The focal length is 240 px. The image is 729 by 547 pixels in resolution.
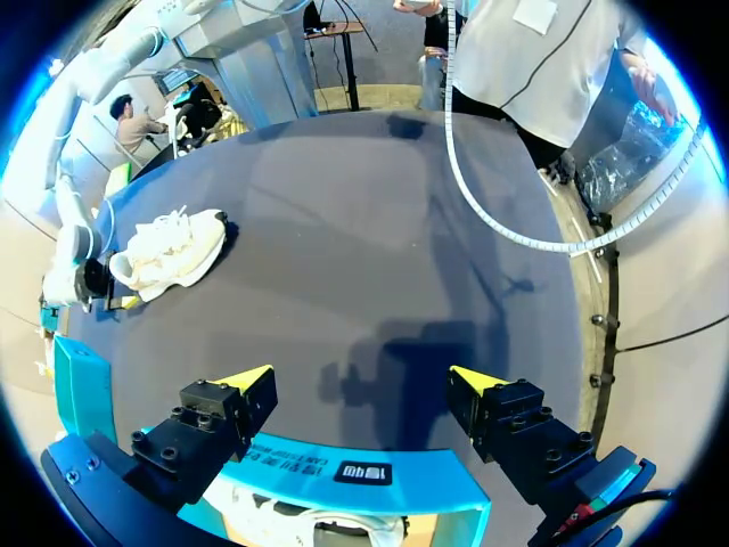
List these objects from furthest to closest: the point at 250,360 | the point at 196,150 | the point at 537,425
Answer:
the point at 196,150, the point at 250,360, the point at 537,425

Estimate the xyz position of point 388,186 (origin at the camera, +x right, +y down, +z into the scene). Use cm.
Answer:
(4.4, -15.4, 38.0)

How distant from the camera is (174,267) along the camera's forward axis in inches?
12.22

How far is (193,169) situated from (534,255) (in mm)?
796

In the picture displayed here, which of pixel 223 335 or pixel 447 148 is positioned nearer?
pixel 223 335

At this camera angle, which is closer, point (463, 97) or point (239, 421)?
point (239, 421)

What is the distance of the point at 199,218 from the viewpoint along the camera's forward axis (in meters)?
0.331

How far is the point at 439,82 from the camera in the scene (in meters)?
1.221

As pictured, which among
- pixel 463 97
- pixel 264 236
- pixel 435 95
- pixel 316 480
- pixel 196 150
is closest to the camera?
pixel 316 480

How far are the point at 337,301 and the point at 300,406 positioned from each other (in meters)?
0.154

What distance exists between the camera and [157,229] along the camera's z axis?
0.295 meters

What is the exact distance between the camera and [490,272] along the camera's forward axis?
0.315m

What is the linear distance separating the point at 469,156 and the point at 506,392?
1.486 ft

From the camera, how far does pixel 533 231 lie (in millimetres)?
328

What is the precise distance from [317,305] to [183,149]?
2598 millimetres

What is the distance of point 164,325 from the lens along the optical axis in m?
0.342

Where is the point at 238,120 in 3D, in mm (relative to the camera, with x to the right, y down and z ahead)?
(-1259, -1609, 1813)

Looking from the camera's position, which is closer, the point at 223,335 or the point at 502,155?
the point at 223,335

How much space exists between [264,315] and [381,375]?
184 mm

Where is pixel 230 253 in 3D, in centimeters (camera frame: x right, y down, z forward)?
(-22.8, -4.4, 37.1)

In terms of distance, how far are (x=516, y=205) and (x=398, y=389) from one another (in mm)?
356

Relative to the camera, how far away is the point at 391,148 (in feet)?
1.349

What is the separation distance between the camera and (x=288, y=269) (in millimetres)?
348
